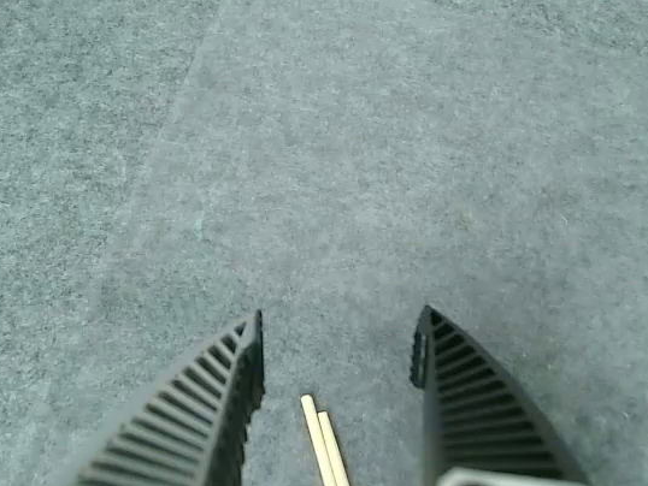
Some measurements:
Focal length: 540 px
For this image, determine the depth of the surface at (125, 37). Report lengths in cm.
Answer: approximately 33.7 centimeters
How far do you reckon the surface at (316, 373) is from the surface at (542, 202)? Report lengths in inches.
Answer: approximately 6.2 inches
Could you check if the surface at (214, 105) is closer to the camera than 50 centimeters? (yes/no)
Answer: yes
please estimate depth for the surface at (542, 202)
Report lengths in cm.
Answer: approximately 30.8 centimeters
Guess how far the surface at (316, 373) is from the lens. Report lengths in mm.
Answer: approximately 271 millimeters
